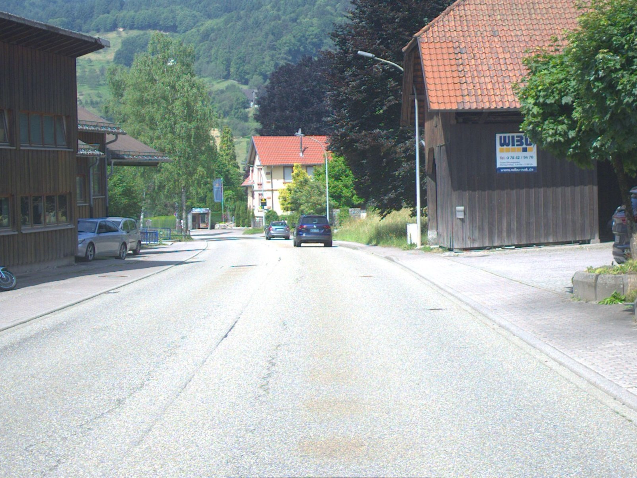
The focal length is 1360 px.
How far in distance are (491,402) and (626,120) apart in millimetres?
5857

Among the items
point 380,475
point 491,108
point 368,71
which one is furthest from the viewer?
point 368,71

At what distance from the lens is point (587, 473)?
8094 millimetres

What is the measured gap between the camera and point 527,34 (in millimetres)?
45427

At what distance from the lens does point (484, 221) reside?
44031 millimetres

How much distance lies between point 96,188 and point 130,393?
133 feet

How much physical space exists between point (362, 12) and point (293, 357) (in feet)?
158

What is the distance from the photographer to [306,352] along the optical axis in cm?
1503

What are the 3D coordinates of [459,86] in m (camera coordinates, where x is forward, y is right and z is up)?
(43.27, 4.49, 4.81)

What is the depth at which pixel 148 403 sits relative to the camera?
11.0 m

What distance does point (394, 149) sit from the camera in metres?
57.3

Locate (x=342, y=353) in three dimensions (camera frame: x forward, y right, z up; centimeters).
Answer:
(1502, 27, -125)

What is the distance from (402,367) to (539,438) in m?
4.17

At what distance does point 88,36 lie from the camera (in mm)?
40796

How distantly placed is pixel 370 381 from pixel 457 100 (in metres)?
30.9

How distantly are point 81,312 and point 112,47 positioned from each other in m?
21.8

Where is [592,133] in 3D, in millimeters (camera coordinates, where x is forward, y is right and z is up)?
(19831, 3992, 1524)

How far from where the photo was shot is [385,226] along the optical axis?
223 feet

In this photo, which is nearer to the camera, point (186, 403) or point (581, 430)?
point (581, 430)

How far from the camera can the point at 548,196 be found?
144 ft

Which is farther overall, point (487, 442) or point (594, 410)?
point (594, 410)

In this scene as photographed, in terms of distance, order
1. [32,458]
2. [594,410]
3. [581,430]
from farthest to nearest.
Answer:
[594,410] → [581,430] → [32,458]

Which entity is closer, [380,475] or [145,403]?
[380,475]
